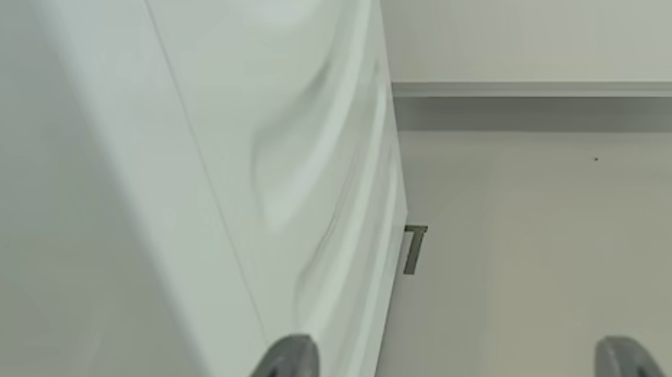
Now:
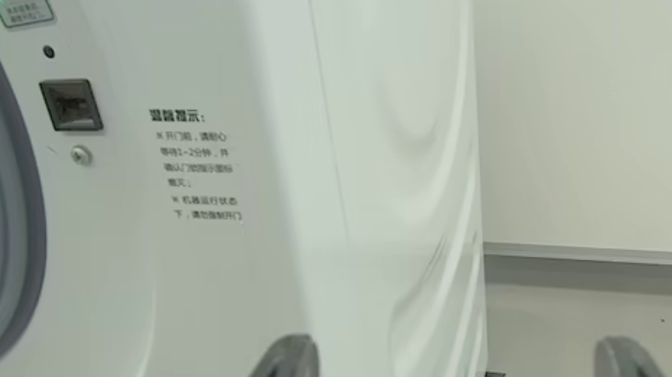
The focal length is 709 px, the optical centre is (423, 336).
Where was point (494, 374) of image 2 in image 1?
[416, 228]
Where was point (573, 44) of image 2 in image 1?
out of view
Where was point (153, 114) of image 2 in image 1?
out of view
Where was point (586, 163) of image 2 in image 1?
out of view
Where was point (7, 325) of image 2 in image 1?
out of view
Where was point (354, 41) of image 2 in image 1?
out of view
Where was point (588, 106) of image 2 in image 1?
out of view
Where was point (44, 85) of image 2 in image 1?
out of view
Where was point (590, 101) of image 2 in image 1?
out of view
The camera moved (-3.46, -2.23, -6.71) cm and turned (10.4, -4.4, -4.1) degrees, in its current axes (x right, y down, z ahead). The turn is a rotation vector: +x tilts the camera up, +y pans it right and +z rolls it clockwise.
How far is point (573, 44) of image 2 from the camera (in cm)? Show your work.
Same point in image 1: out of view, so can't triangulate
Estimated depth ≈ 82.0 cm
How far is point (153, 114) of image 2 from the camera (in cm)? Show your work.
Same point in image 1: out of view, so can't triangulate
Estimated depth ≈ 27.3 cm
